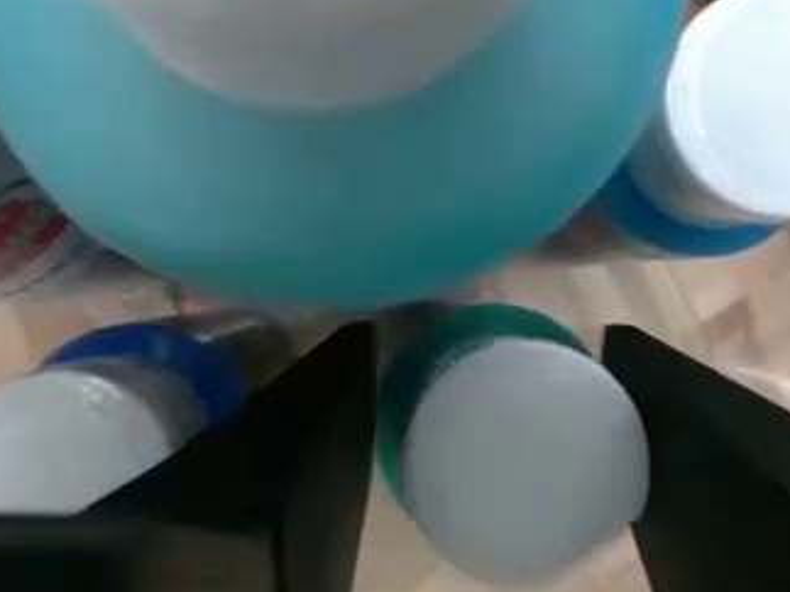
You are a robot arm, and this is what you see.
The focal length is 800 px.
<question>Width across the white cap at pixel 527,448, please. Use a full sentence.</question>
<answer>Width-wise, the white cap at pixel 527,448 comes in at 2.5 cm.</answer>
